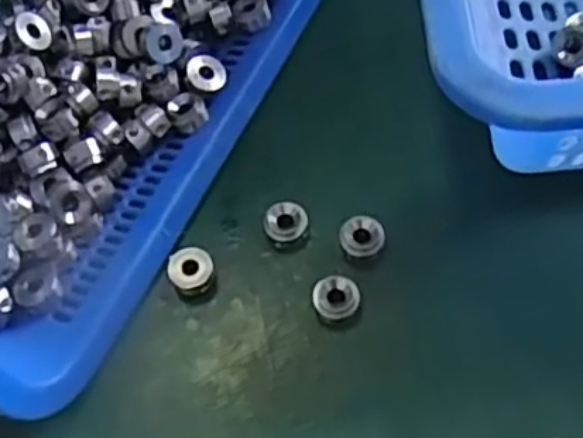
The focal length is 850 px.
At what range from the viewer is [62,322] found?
1.185 feet

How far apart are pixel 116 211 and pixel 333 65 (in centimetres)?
13.3

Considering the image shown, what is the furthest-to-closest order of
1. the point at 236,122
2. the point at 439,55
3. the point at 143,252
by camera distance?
the point at 236,122
the point at 143,252
the point at 439,55

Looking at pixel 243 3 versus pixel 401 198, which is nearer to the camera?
pixel 401 198

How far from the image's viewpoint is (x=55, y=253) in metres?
0.373

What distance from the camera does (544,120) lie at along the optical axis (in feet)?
0.924

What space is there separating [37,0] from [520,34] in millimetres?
241

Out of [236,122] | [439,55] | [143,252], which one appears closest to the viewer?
[439,55]

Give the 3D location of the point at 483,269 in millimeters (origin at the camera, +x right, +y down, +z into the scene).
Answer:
(85, 22, 380)

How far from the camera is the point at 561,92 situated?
27.8 centimetres

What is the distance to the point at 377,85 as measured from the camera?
0.418 metres

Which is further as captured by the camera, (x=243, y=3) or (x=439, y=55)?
(x=243, y=3)

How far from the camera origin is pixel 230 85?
0.419 meters

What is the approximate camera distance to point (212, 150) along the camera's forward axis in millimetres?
399

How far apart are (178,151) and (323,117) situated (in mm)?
73

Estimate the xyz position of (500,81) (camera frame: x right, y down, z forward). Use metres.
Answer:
(0.069, -0.046, 0.285)

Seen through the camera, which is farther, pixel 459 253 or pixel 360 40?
pixel 360 40

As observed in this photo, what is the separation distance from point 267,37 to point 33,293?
0.173 meters

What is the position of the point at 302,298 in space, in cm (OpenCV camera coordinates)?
(0.5, 3.5, 37.2)

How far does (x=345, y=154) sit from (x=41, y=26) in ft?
0.522

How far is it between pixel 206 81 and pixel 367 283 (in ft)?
0.414

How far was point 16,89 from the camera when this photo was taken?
384 millimetres

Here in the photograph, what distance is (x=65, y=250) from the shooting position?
0.376 meters
